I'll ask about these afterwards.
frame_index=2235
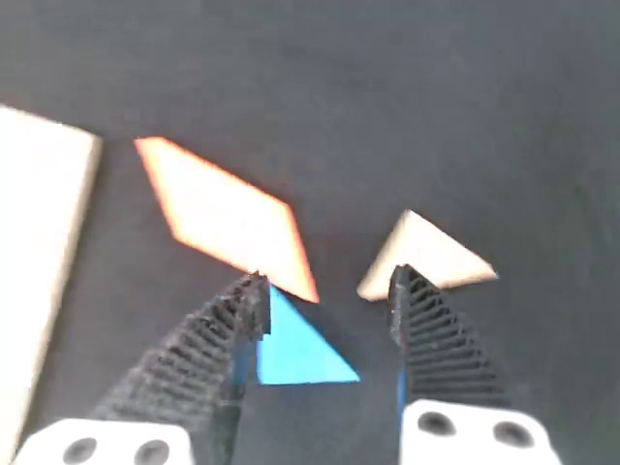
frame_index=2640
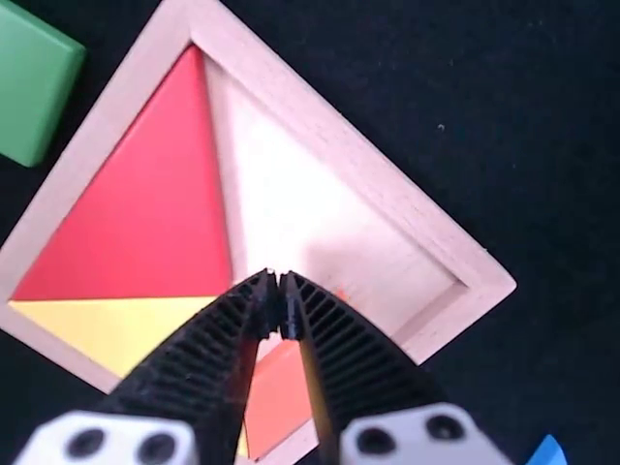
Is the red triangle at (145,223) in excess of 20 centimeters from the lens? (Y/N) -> N
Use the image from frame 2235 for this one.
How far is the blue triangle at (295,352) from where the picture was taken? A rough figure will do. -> The depth of the blue triangle at (295,352) is 15 centimeters.
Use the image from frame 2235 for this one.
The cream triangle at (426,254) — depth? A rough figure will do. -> Judging by eye, the cream triangle at (426,254) is 16 centimeters from the camera.
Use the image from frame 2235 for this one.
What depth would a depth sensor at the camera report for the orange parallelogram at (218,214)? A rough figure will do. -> The estimated depth of the orange parallelogram at (218,214) from the camera is 15 centimeters.
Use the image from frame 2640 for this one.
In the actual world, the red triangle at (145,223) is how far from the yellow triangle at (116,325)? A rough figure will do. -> The red triangle at (145,223) and the yellow triangle at (116,325) are 4 centimeters apart.
